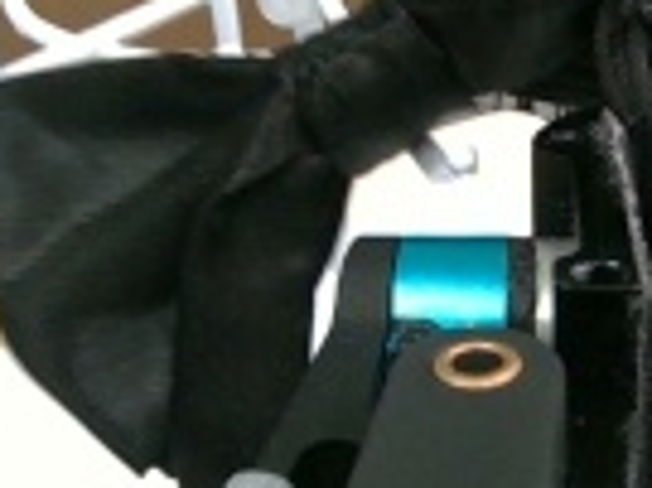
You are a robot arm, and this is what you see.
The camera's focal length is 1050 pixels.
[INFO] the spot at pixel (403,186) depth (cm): 52.2
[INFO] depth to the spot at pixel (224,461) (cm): 12.3
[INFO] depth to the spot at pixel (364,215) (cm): 50.3
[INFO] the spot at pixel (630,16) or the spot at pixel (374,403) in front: spot at pixel (374,403)
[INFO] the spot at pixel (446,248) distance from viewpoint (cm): 8.9
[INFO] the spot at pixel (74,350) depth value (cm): 12.0
